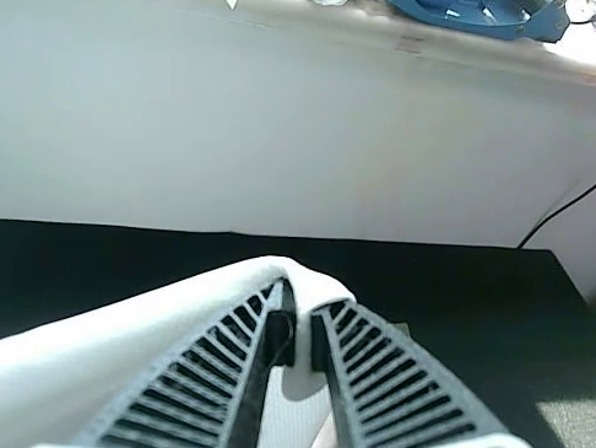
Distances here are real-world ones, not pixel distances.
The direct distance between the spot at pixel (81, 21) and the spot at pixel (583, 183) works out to 53.4 cm.
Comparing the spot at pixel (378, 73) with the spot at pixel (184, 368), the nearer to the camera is the spot at pixel (184, 368).
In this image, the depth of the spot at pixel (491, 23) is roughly 46.2 cm.
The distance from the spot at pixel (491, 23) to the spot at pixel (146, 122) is 30.8 cm.
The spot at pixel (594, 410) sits 52.7 cm from the camera.
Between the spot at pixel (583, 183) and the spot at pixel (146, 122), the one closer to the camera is the spot at pixel (146, 122).
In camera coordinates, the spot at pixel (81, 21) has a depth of 41.9 cm.
